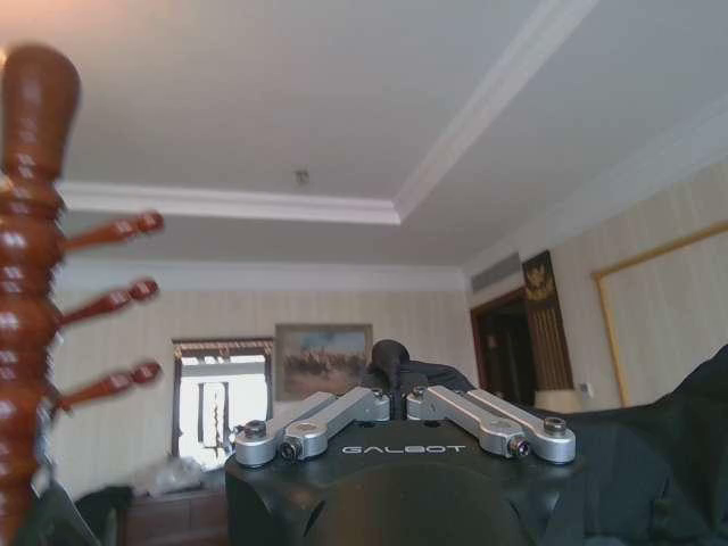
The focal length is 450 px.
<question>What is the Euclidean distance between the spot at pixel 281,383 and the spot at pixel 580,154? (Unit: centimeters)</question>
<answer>261.5 cm.</answer>
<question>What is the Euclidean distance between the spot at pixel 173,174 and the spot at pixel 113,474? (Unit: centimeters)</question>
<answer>211.8 cm.</answer>
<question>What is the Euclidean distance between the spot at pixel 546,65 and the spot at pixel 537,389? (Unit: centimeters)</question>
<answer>232.7 cm.</answer>
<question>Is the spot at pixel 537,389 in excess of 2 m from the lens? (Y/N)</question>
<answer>Y.</answer>
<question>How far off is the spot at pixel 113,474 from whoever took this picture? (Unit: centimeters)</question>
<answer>305.3 cm.</answer>
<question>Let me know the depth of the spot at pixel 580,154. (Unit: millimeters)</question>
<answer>2371 mm.</answer>
